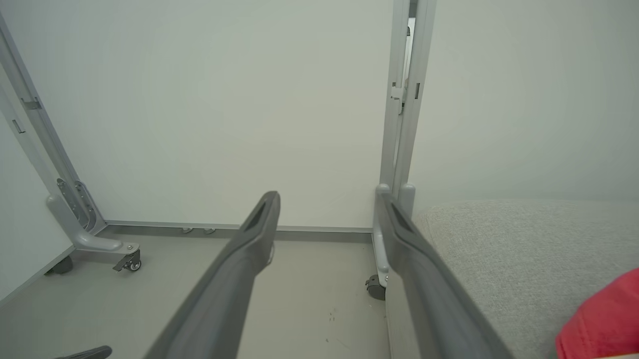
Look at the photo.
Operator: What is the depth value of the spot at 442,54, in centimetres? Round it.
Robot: 53 cm.
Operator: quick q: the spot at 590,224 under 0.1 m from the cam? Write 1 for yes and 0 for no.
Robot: 0
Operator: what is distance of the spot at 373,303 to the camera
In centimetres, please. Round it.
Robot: 62 cm.
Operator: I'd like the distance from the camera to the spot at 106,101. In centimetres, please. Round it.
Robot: 65 cm.
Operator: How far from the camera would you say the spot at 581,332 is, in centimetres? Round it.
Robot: 17 cm.
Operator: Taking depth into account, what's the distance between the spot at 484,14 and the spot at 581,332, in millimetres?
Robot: 571 mm.
